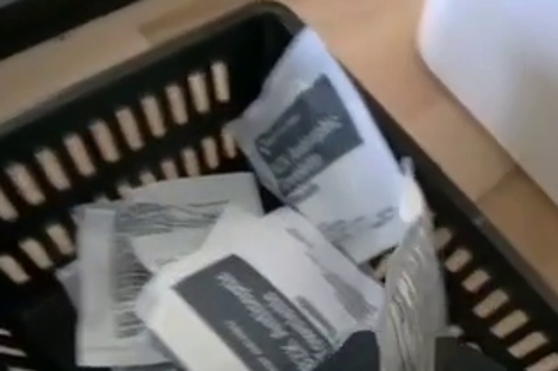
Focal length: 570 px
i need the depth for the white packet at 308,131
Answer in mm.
151 mm

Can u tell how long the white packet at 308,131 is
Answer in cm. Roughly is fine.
6 cm

